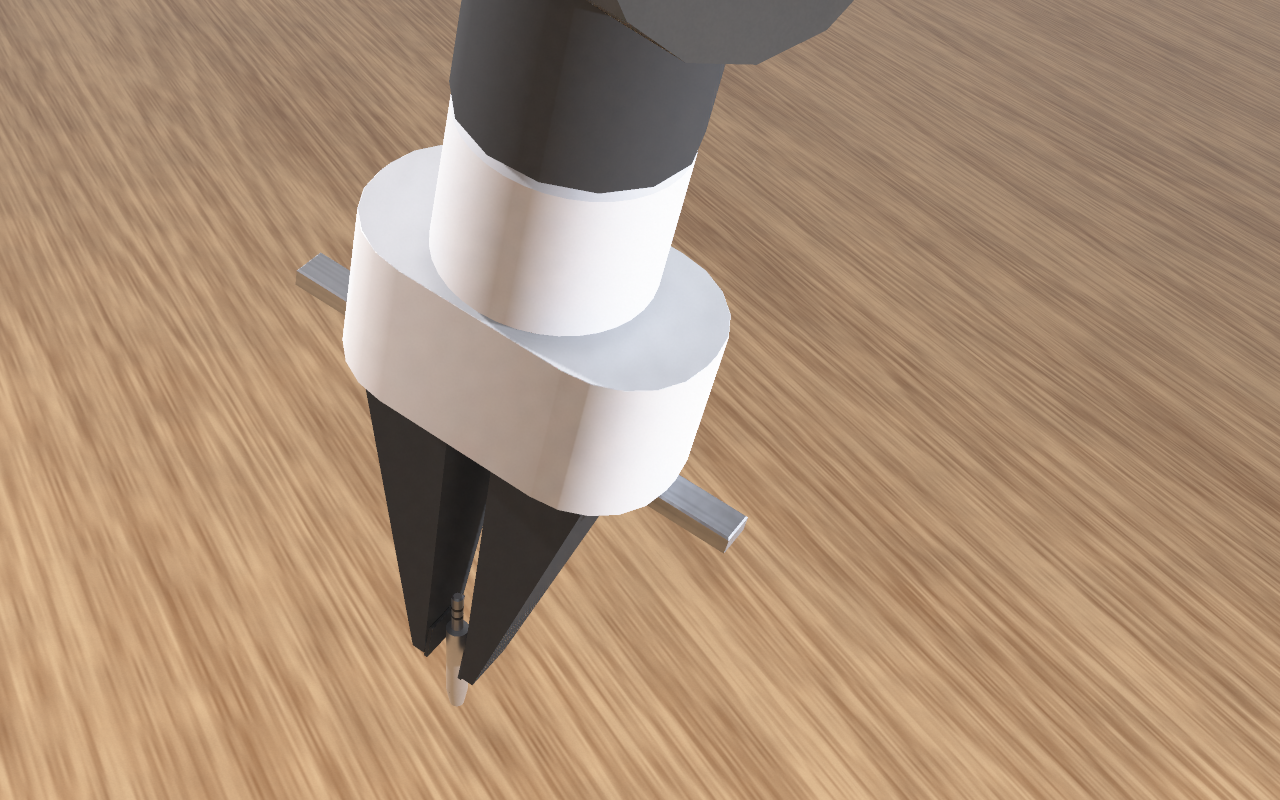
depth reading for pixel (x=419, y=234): 0.406 m
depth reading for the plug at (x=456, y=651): 0.517 m
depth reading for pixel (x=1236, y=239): 1.784 m
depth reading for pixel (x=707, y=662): 0.890 m
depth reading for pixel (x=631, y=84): 0.338 m
